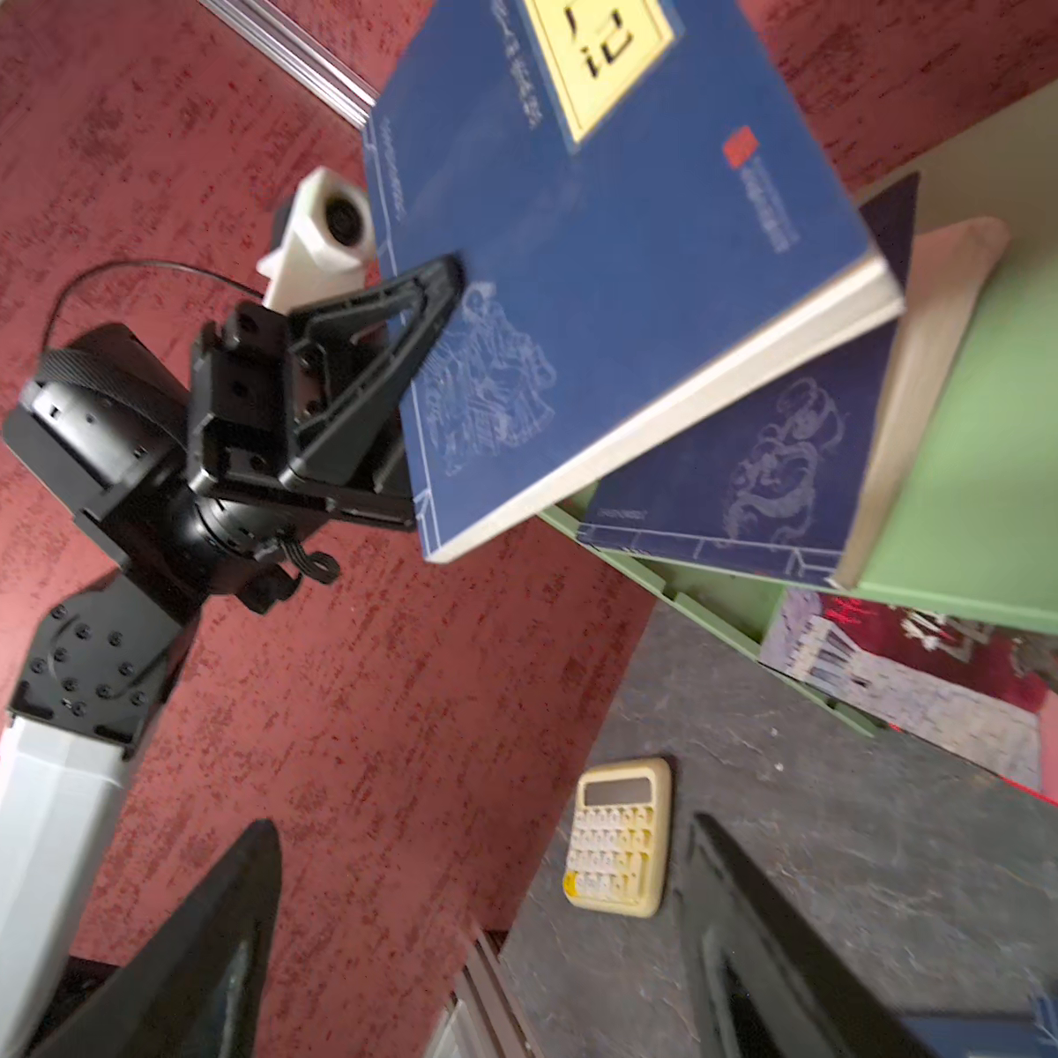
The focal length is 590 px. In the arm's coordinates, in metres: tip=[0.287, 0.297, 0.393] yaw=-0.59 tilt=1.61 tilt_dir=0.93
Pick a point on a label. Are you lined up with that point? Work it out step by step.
Label: pixel (601, 38)
Where the gripper would land if it went straight down: right of the picture
Offset right in the picture ≈ 0.127 m, after correcting for the viewing angle (in raw pixels, the point is left of the landing spot)
Offset up in the picture ≈ 0.118 m
Picture right, in the arm's axes = (cos(yaw), sin(yaw)) = (cos(-0.59), sin(-0.59)) = (0.831, -0.556)
Picture up, in the arm's axes = (-sin(yaw), cos(yaw)) = (0.556, 0.831)
Move = offset right * picture right + offset up * picture up = 0.127 * (0.831, -0.556) + 0.118 * (0.556, 0.831) = (0.171, 0.027) m
Target = tip + move = (0.287, 0.297) + (0.171, 0.027) = (0.458, 0.324) m
Distance to move = sqrt(0.171^2 + 0.027^2) = 0.173 m
Lined up (within 0.02 m)? 0.173 >= 0.02, so no
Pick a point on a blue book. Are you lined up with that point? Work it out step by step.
Blue book: pixel (590, 145)
Where the gripper would land if it went straight down: right of the picture
Offset right in the picture ≈ 0.105 m, after correcting for the viewing angle (in raw pixels, the point is left of the landing spot)
Offset up in the picture ≈ 0.105 m
Picture right, in the arm's axes = (cos(yaw), sin(yaw)) = (cos(-0.59), sin(-0.59)) = (0.831, -0.556)
Picture up, in the arm's axes = (-sin(yaw), cos(yaw)) = (0.556, 0.831)
Move = offset right * picture right + offset up * picture up = 0.105 * (0.831, -0.556) + 0.105 * (0.556, 0.831) = (0.146, 0.029) m
Target = tip + move = (0.287, 0.297) + (0.146, 0.029) = (0.433, 0.326) m
Distance to move = sqrt(0.146^2 + 0.029^2) = 0.149 m
Lined up (within 0.02 m)? 0.149 >= 0.02, so no
